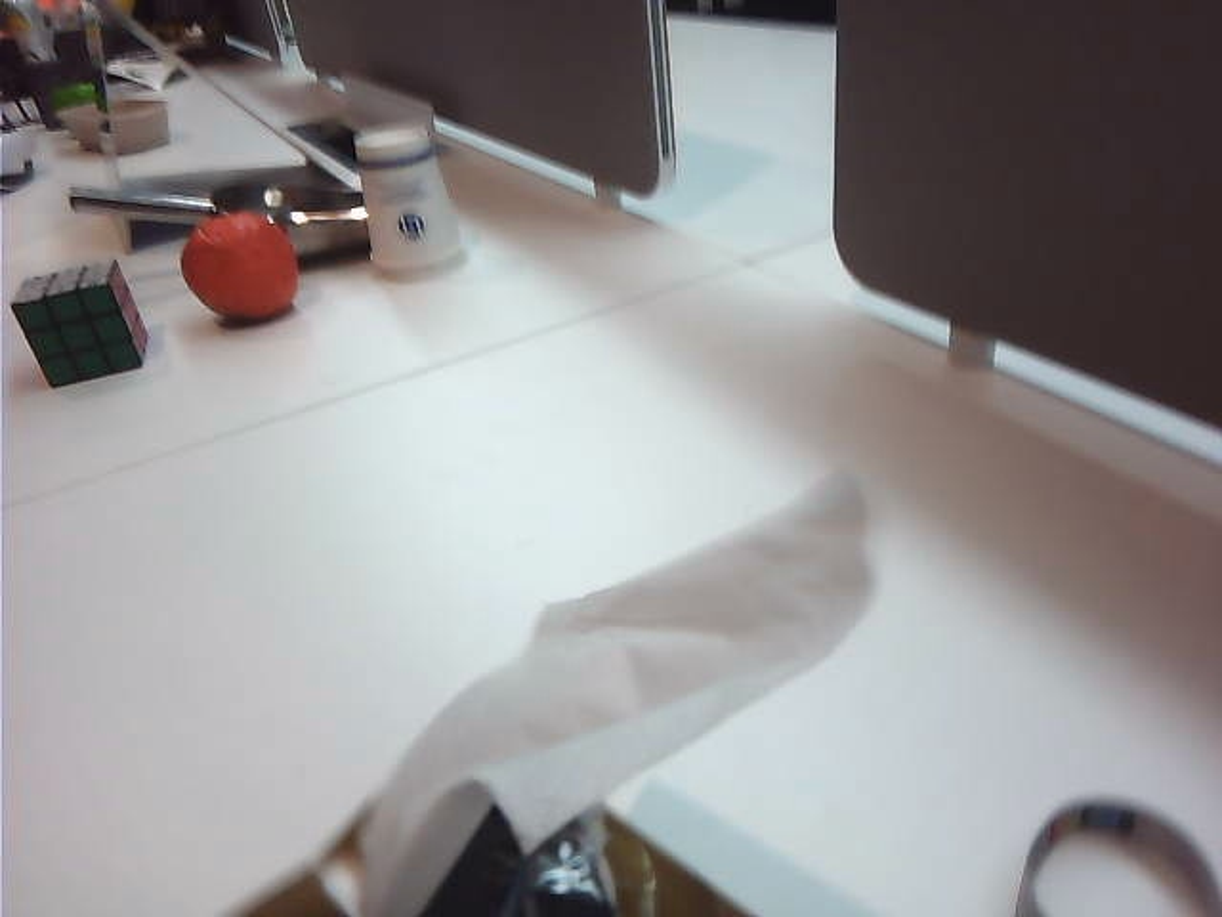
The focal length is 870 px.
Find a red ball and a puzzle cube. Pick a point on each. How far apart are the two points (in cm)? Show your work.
Red ball: at (239, 262), depth ≈ 58.8 cm
Puzzle cube: at (79, 321), depth ≈ 55.1 cm
Offset in the image plane ≈ 9.6 cm
Depth offset = 58.8 − 55.1 = 3.7 cm
Distance = √(offset in the image plane² + depth offset²) = √(9.6² + 3.7²) = 10.3 cm
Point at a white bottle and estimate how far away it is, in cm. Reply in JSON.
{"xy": [403, 193], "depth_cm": 63.8}
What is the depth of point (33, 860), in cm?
27.1
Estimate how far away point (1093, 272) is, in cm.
38.6
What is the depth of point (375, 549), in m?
0.389
